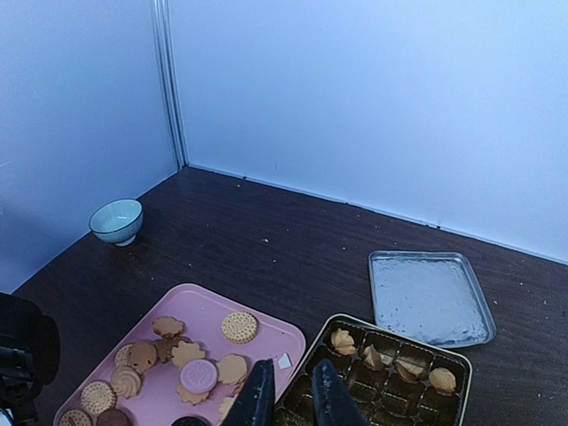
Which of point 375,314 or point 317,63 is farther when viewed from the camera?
point 317,63

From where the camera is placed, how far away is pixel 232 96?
2.167ft

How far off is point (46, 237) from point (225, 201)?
0.425m

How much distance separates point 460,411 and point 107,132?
80.2 cm

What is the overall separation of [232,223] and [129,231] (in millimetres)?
200

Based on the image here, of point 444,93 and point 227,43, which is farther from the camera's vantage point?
point 227,43

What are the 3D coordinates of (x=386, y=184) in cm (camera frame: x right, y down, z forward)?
(20.2, -5.4, 59.7)

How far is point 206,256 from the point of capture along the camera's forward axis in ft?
1.656

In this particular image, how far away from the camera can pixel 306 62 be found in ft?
1.782

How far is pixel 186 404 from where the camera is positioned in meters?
0.283

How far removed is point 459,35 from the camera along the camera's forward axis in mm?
390

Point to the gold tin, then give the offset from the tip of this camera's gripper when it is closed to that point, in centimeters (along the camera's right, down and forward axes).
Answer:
(391, 373), offset (10.8, 11.8, 18.3)

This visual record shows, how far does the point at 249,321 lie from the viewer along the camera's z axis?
14.88 inches

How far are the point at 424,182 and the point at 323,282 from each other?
291 mm

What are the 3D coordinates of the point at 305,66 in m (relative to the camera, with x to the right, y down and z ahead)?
(0.034, -0.284, 0.548)

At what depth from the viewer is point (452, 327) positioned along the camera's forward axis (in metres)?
0.363

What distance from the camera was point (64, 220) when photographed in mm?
548

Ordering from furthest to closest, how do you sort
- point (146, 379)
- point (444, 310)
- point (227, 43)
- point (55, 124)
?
point (227, 43), point (55, 124), point (444, 310), point (146, 379)
